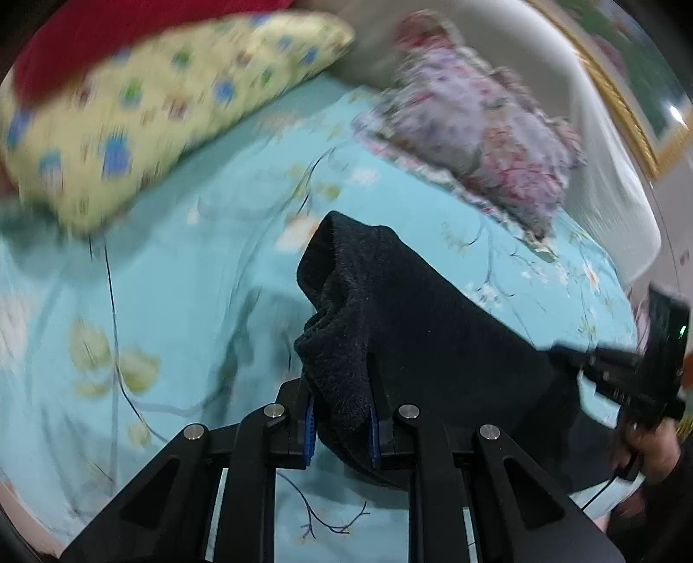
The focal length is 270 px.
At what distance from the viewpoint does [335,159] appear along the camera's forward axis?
30.8 centimetres

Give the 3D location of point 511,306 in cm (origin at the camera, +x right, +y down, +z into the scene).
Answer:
(22.8, 2.1, 30.4)

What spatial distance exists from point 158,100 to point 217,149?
10.6 cm

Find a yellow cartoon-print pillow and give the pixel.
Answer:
[143,108]

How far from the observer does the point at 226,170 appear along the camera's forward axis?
243 millimetres

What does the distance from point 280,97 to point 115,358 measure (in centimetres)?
40.7

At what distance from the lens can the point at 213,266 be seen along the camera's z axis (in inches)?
7.61

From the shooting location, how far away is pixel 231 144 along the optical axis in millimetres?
267

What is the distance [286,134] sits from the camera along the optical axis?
11.95 inches

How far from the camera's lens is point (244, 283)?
199 millimetres

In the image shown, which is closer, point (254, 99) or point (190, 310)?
point (190, 310)

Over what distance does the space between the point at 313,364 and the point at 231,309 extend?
0.112m

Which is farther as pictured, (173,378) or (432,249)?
(432,249)

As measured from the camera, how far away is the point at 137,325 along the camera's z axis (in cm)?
15.1

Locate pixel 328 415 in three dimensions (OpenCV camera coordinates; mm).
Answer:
(-5, 48, 96)

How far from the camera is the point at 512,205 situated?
0.380 metres

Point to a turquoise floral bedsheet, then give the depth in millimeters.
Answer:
[182,277], 180 millimeters

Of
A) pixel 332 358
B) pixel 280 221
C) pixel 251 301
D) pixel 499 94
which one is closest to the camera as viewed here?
pixel 332 358

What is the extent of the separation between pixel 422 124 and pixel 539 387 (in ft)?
1.211

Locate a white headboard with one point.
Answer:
[614, 173]

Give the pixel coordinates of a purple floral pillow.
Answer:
[481,129]
